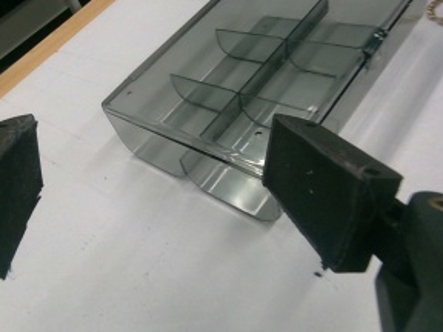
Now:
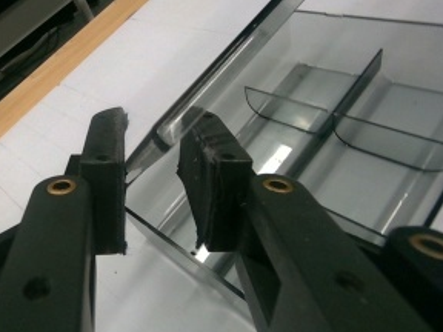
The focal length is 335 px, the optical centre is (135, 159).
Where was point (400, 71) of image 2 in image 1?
[343, 11]
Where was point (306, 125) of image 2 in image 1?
[265, 57]
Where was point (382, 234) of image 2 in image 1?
hidden
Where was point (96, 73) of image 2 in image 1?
[90, 39]
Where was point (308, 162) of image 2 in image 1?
[268, 83]
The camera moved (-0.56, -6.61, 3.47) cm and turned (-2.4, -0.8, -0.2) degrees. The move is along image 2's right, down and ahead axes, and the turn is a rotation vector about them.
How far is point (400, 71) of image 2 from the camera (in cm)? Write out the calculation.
Same point in image 1: (343, 11)
Lens distortion: small
Corrected for the turn = (343, 11) rotated by (2.4, 0.8, 0.2) degrees = (354, -7)
Shift in y = -7 - 71 = -78 px
Pixels from centre = -7 - 159 = -166 px
Depth = (focal length * move down - pixels from centre * move ahead) / shift = (335 * (-6.61) - (-166) * 3.47) / (-78) = (-2214.35 - (-576.02)) / (-78) = -1638.33 / (-78) = 21.0 cm
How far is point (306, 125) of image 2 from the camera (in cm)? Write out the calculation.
Same point in image 1: (265, 57)
Lens distortion: small
Corrected for the turn = (265, 57) rotated by (2.4, 0.8, 0.2) degrees = (273, 41)
Shift in y = 41 - 125 = -84 px
Pixels from centre = 41 - 159 = -118 px
Depth = (focal length * move down - pixels from centre * move ahead) / shift = (335 * (-6.61) - (-118) * 3.47) / (-84) = (-2214.35 - (-409.46)) / (-84) = -1804.89 / (-84) = 21.5 cm
